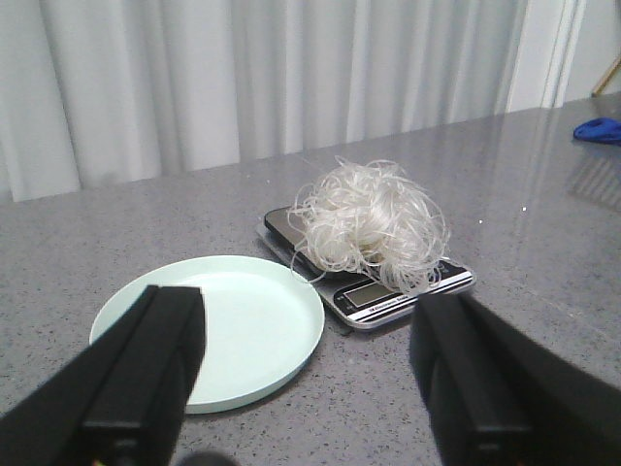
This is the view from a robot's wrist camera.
In the depth comparison of the surface at 351,405 and the surface at 25,145, the closer one is the surface at 351,405.
Straight-line distance, the surface at 25,145 to the surface at 526,207: 66cm.
Straight-line distance, the surface at 323,151 to the surface at 351,405: 58cm.
The surface at 522,15 sits 102cm from the camera.
The z-distance from the camera to the surface at 277,161 is 81cm.
The surface at 526,207 appears at a camera distance of 64cm.
